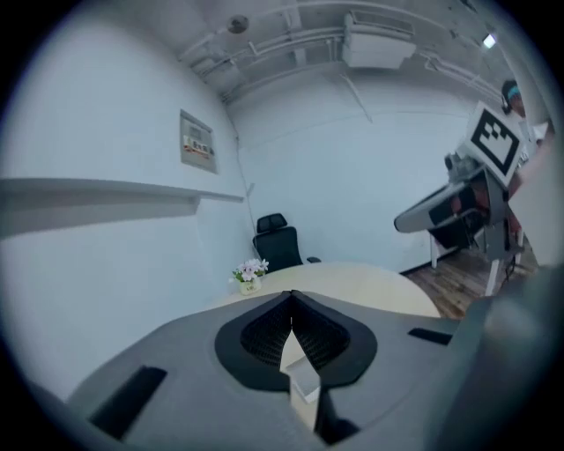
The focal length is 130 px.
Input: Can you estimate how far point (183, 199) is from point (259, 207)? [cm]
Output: 84.7
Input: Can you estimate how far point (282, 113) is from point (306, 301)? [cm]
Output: 206.5
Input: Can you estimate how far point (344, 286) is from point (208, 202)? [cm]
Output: 116.0
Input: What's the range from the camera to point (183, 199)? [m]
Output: 0.886
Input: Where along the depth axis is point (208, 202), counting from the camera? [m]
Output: 1.049
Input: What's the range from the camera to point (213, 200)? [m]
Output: 1.109
